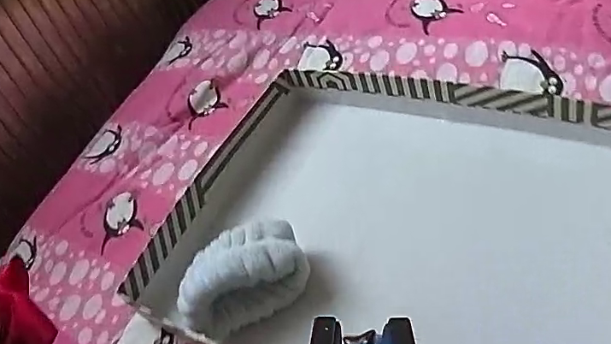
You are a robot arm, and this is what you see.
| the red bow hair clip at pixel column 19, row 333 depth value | 19.6 centimeters |
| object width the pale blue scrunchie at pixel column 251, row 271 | 5.6 centimeters |
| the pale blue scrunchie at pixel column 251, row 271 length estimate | 8.0 centimeters |
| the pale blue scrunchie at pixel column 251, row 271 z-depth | 29.4 centimeters |
